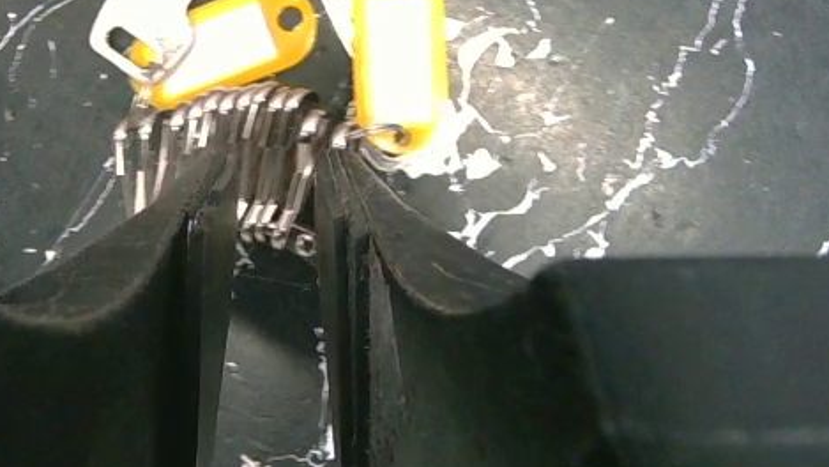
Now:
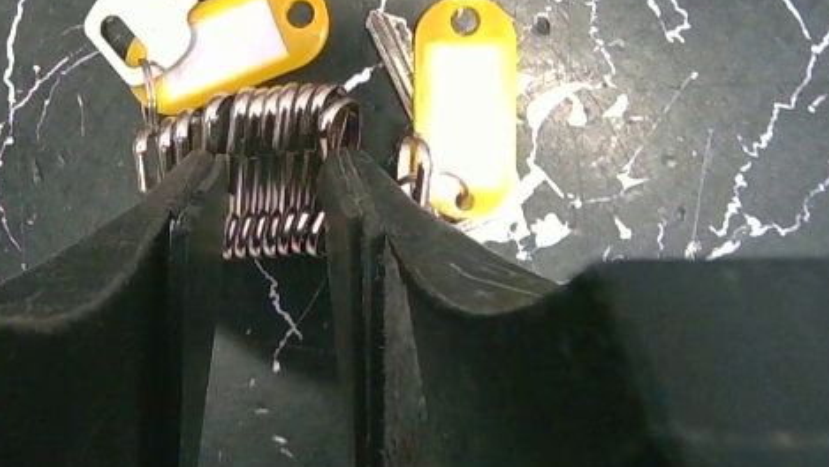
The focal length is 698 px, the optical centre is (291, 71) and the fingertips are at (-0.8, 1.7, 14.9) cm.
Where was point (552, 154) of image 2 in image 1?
[482, 93]
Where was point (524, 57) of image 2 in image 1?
[456, 4]
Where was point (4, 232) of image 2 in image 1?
out of view
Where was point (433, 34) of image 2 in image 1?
out of view
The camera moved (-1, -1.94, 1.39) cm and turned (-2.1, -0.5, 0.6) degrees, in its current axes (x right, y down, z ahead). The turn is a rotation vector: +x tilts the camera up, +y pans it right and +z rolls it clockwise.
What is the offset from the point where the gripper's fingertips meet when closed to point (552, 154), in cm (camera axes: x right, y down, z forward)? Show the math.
Same point in image 1: (482, 93)
Lens distortion: small
With the camera's turn undone = (482, 93) rotated by (2.1, 0.5, -0.6) degrees = (489, 65)
Parallax in y = 65 - 154 = -89 px
Pixels from centre = 65 - 71 = -6 px
Depth = (focal length · move down - pixels from centre · move ahead) / parallax = (698 · (-1.94) - (-6) · 1.39) / (-89) = (-1354.12 - (-8.34)) / (-89) = -1345.78 / (-89) = 15.1 cm
Right of the camera = (x - centre x) · depth / focal length = (552 - 291) · 15.1 / 698 = 5.6 cm
Down from the camera = (y - centre y) · depth / focal length = (154 - 71) · 15.1 / 698 = 1.8 cm
Offset = (right, down, depth) - fingertips = (5.6, 1.8, 15.1) - (-0.8, 1.7, 14.9) = (6.4, 0.1, 0.2) cm
Is that point where the fingertips would close? no
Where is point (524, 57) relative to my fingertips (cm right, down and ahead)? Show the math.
Same point in image 1: (456, 4)
Lens distortion: small
With the camera's turn undone = (456, 4) rotated by (2.1, 0.5, -0.6) degrees = (462, -24)
Parallax in y = -24 - 57 = -81 px
Pixels from centre = -24 - 71 = -95 px
Depth = (focal length · move down - pixels from centre · move ahead) / parallax = (698 · (-1.94) - (-95) · 1.39) / (-81) = (-1354.12 - (-132.05)) / (-81) = -1222.07 / (-81) = 15.1 cm
Right of the camera = (x - centre x) · depth / focal length = (524 - 291) · 15.1 / 698 = 5.0 cm
Down from the camera = (y - centre y) · depth / focal length = (57 - 71) · 15.1 / 698 = -0.3 cm
Offset = (right, down, depth) - fingertips = (5.0, -0.3, 15.1) - (-0.8, 1.7, 14.9) = (5.8, -2.0, 0.2) cm
Is that point where the fingertips would close? no
